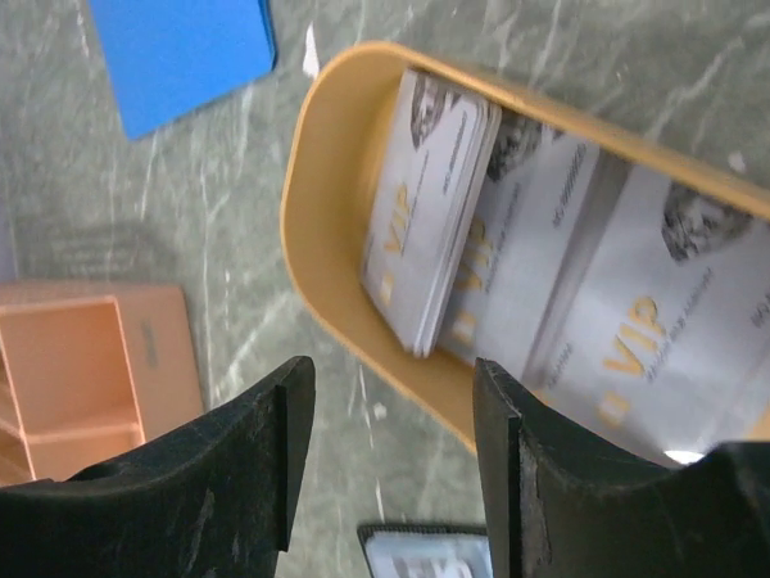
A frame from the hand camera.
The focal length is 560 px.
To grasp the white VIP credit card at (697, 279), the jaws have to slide right.
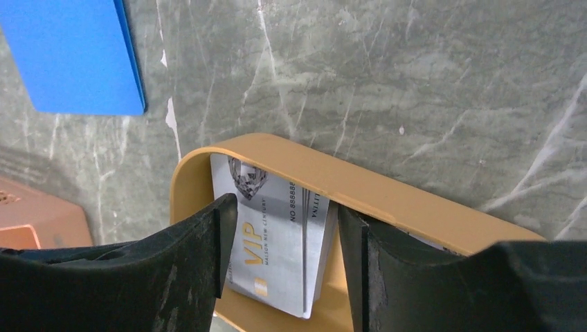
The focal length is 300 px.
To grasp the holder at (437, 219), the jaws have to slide right.
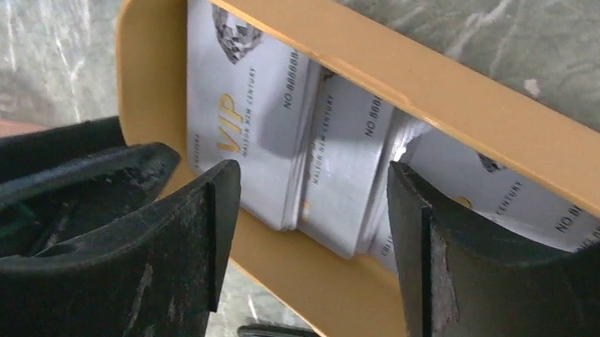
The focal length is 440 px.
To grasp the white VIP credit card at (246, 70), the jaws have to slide left.
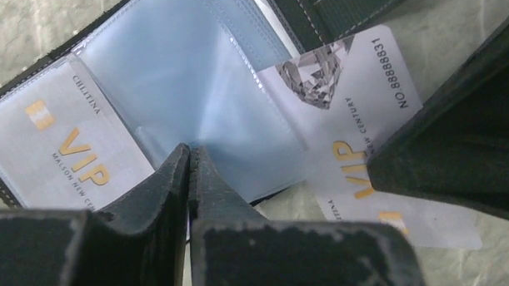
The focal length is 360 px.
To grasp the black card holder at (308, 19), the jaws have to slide right.
